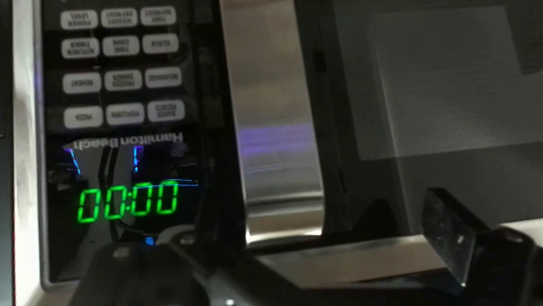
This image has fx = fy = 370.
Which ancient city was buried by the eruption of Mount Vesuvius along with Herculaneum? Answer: Pompeii was buried along with Herculaneum in AD 79.
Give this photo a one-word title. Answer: Microwave
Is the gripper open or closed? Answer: The gripper is open, with a wide gap between its fingers.
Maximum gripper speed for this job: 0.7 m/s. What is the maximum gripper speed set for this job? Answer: The maximum gripper speed is 0.7 m/s.
Can you tell me whether the button panel at (x=122, y=79) or the surface at (x=314, y=226) is closer to the camera? Answer in JSON. Answer: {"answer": "surface at (x=314, y=226)"}
What's the z-distance of the surface at (x=266, y=255) from the camera, in cm? Answer in JSON. Answer: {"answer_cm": 16.6}
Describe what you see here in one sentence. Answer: A black and silver microwave with a metal handle, rows of buttons and a lit green display appears upside down, with dark gripper fingers at the bottom of the view.
